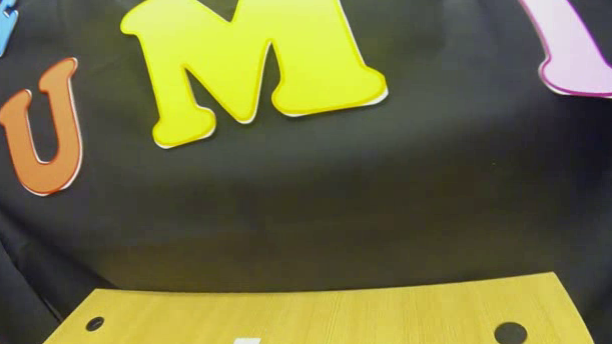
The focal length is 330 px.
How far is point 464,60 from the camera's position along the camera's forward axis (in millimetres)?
391

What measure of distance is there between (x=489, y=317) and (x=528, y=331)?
0.08 m

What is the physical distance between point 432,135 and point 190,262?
1.651 ft

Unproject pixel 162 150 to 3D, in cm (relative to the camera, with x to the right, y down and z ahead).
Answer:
(-23.7, -5.1, 50.7)

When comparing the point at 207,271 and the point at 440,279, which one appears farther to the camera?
the point at 207,271

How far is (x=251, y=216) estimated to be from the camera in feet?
1.70

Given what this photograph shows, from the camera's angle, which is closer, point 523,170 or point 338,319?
point 523,170

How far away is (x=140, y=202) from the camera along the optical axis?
0.54 metres

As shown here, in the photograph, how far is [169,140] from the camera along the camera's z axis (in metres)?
0.50

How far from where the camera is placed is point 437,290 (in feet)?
1.67

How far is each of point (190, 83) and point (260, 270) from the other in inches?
15.52

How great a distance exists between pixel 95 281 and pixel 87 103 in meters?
0.52

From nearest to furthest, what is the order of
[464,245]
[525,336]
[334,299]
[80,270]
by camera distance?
[525,336], [464,245], [334,299], [80,270]

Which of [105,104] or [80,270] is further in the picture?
[80,270]

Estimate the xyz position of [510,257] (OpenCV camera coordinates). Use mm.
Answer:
(369, 146, 474)

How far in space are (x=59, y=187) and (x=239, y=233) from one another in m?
0.43

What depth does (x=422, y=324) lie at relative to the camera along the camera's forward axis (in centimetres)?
43.3

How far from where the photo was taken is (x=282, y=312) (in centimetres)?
52.6

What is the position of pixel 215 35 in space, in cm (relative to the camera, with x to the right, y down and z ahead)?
(-12.8, -24.7, 44.2)

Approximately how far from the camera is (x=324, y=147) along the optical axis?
0.46 metres

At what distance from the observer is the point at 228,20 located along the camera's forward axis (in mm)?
432

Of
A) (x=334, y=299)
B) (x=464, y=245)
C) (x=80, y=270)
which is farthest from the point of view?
(x=80, y=270)

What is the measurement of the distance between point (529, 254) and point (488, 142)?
0.832 feet
